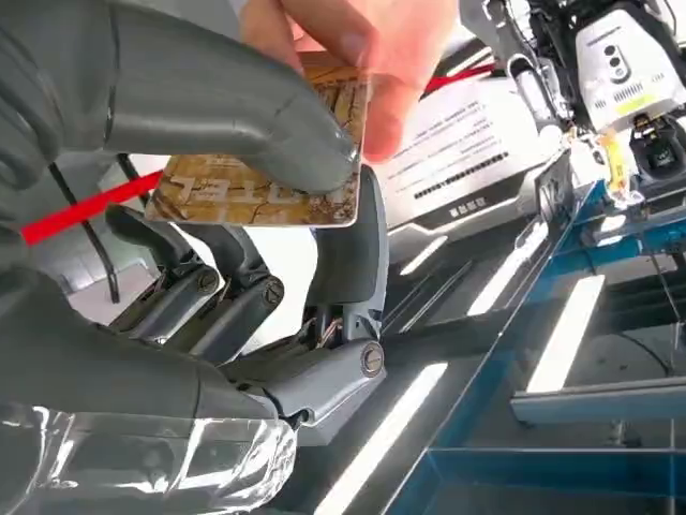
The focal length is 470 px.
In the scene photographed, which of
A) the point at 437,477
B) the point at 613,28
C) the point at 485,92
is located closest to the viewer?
the point at 613,28

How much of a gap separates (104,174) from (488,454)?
3.58 meters

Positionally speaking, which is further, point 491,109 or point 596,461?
point 491,109

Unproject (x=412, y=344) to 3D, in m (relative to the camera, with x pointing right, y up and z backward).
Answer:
(0.650, -0.824, -4.351)

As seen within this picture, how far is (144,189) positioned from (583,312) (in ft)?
9.19

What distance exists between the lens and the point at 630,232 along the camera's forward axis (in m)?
3.96

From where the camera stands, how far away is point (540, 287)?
378.6 cm

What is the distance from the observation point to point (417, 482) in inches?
87.71

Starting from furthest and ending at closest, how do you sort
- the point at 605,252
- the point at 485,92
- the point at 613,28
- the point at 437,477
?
the point at 485,92
the point at 605,252
the point at 437,477
the point at 613,28

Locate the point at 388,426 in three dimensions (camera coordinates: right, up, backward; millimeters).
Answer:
(301, -1119, -3048)

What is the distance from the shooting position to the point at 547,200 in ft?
14.16

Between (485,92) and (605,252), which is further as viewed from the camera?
(485,92)

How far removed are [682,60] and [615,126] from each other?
25.7cm

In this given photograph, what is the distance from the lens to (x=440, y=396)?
10.421ft

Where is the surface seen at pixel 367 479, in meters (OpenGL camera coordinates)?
(0.137, -1.260, -2.610)

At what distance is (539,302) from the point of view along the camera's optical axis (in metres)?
3.72

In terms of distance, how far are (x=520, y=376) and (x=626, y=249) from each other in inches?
65.97

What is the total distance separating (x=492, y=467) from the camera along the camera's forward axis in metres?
2.19

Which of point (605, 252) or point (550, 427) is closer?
point (550, 427)

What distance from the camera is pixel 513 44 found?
1.76 meters

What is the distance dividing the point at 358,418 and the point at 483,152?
4835mm

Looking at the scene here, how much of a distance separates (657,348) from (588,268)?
143.8cm

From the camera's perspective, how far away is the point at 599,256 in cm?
409.2
